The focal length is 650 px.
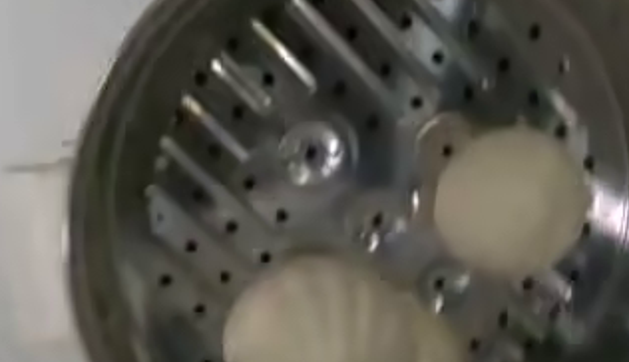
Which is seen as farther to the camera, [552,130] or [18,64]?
[18,64]

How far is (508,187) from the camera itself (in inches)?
12.52

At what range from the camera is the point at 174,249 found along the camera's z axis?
0.35m

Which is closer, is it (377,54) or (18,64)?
(377,54)

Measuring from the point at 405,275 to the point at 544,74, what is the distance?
131 mm

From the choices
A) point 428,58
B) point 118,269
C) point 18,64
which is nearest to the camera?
point 118,269

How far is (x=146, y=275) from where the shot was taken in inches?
13.26

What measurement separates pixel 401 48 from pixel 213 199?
0.418 ft

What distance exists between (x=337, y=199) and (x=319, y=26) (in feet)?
0.30

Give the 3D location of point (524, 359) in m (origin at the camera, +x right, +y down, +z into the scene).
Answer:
(0.122, 0.104, 0.377)

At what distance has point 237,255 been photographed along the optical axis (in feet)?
1.17

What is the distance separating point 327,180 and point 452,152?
0.232ft

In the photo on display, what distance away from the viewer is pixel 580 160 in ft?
1.21

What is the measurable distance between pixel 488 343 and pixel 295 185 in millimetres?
144

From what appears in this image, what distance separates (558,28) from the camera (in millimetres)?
347

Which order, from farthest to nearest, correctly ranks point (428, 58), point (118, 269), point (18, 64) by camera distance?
point (18, 64) → point (428, 58) → point (118, 269)

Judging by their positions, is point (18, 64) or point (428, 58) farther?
point (18, 64)

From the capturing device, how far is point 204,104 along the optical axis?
0.34 m

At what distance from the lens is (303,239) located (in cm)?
35.9

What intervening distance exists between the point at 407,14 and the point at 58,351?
35.9cm

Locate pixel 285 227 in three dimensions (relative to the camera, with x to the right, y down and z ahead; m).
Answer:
(-0.016, 0.026, 0.357)

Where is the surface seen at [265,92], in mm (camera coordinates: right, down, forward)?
(-26, -46, 345)

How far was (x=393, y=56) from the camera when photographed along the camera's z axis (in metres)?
0.35
